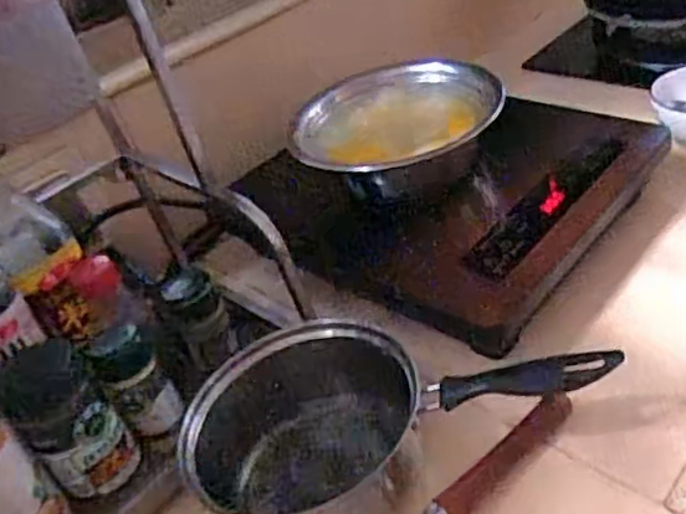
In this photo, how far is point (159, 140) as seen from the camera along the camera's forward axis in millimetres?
786

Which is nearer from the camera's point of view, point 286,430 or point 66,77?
point 286,430

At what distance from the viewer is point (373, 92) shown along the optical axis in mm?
764

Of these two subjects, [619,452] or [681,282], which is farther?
[681,282]

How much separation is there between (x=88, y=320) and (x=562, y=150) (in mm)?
438

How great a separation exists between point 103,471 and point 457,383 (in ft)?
0.867

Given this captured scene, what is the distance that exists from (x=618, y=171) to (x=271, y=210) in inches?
12.83

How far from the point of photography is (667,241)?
2.116ft

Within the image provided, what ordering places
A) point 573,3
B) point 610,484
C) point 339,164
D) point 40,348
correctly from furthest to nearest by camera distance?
1. point 573,3
2. point 339,164
3. point 40,348
4. point 610,484

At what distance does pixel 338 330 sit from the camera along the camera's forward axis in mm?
584

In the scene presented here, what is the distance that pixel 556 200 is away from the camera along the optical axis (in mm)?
634

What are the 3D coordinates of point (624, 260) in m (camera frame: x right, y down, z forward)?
(0.262, 0.004, 0.648)

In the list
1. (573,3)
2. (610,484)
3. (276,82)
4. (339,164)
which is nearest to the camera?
(610,484)

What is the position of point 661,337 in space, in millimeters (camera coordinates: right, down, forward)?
(261, 67, 570)

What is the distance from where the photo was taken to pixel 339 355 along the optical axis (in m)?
0.620

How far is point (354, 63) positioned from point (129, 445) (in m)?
0.575

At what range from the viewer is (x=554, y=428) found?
52.8 cm

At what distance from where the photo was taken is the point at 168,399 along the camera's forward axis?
1.974 ft

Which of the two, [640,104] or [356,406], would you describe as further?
[640,104]

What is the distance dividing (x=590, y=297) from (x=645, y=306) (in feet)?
0.173

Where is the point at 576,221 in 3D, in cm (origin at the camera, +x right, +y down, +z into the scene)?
(20.9, -3.1, 62.7)

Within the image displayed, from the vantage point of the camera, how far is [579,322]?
632 millimetres

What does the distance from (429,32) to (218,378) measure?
61.6 centimetres
